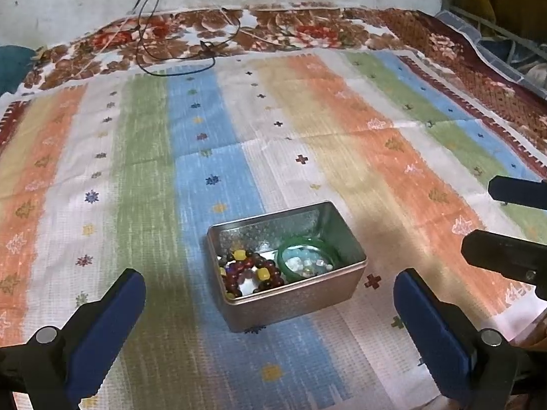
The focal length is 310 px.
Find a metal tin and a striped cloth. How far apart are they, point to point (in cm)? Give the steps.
Metal tin: pixel (316, 295), depth ≈ 28.0 cm
Striped cloth: pixel (143, 177), depth ≈ 44.5 cm
Offset in the image plane ≈ 26.5 cm
Depth offset = 44.5 - 28.0 = 16.5 cm
Distance = √(offset in the image plane² + depth offset²) = √(26.5² + 16.5²) = 31.2 cm
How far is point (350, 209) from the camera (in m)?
0.412
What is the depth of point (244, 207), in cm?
41.3
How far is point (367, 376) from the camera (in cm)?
23.7
